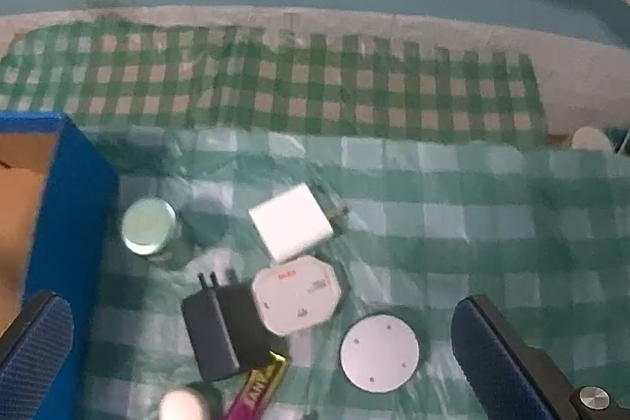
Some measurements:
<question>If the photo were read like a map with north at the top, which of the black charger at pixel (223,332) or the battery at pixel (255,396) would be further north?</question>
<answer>the black charger</answer>
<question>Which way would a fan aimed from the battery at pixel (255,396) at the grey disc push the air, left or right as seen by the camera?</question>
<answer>right</answer>
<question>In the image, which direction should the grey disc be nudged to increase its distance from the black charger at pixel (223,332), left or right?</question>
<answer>right</answer>
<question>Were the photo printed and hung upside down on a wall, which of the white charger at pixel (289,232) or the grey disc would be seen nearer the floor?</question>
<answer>the white charger</answer>
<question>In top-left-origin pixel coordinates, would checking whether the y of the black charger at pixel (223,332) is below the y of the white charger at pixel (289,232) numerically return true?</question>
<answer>no</answer>
